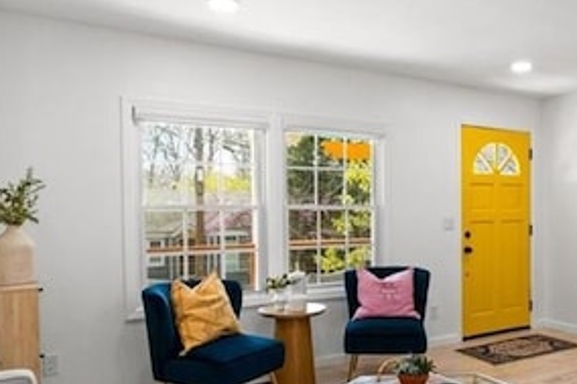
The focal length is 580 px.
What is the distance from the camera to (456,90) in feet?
17.0

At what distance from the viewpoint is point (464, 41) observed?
3.89 meters

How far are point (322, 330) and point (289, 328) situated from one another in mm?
725

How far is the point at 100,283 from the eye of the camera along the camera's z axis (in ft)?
13.2

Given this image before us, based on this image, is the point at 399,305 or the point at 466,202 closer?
the point at 399,305

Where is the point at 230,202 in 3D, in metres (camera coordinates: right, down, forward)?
(-0.38, 0.08, 4.44)

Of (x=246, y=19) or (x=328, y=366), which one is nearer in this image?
(x=246, y=19)

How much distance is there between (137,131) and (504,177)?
10.9 feet

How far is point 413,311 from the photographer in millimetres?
4127

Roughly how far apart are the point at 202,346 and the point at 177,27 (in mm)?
2004

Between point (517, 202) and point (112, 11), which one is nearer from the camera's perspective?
point (112, 11)

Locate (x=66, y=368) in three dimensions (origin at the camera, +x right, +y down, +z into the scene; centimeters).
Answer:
(-132, 110, 392)

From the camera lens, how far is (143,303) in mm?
3795

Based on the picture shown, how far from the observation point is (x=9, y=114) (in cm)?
388

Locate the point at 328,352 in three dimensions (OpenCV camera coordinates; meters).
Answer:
(0.33, 1.28, 4.59)

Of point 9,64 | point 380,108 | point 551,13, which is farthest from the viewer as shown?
point 380,108

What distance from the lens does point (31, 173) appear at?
3.81 m

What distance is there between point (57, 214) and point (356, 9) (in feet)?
7.27

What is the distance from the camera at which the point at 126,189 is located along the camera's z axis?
4116 millimetres

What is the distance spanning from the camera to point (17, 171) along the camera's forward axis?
12.7 feet

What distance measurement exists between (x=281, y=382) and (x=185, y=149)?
1.75m

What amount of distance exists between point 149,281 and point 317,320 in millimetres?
1270

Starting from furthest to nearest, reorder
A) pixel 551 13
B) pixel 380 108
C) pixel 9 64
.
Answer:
pixel 380 108 > pixel 9 64 > pixel 551 13
